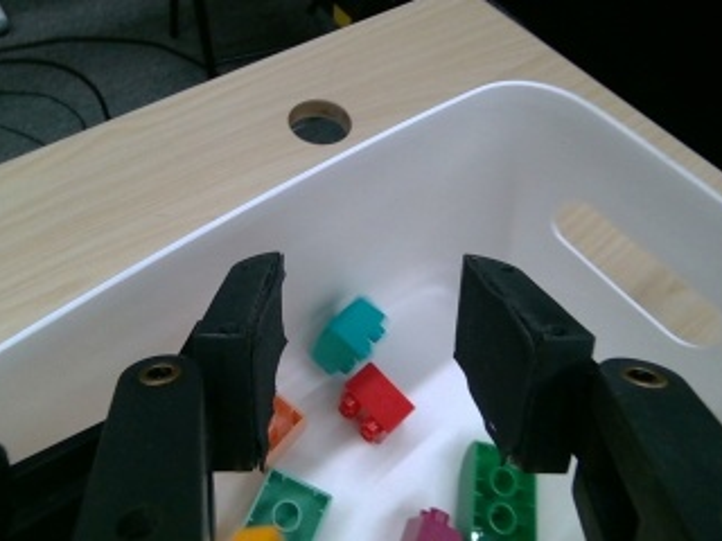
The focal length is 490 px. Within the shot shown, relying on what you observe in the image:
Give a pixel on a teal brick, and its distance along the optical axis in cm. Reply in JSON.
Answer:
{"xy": [350, 334], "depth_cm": 24.7}

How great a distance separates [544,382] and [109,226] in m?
0.298

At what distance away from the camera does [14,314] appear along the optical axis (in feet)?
0.868

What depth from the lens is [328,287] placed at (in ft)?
0.780

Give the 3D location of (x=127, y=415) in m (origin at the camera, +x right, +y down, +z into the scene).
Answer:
(-0.030, 0.018, 0.060)

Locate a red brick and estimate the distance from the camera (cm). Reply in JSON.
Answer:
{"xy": [375, 400], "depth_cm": 23.9}

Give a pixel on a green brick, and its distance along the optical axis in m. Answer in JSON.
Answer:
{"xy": [497, 492], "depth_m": 0.232}

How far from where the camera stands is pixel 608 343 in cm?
24.6

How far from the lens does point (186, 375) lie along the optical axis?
6.8 cm

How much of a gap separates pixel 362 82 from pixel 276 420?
296mm

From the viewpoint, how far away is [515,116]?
211 millimetres

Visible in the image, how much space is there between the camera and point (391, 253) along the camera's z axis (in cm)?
25.8

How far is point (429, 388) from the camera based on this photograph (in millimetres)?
279

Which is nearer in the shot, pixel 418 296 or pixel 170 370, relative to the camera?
pixel 170 370

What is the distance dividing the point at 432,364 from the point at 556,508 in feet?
0.311

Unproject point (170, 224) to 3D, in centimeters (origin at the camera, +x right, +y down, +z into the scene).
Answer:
(-12.5, -3.0, 31.1)

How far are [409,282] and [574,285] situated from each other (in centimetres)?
9.0

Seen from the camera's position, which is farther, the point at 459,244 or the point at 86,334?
the point at 459,244

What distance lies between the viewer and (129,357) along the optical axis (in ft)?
0.522

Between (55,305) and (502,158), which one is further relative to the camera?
(55,305)
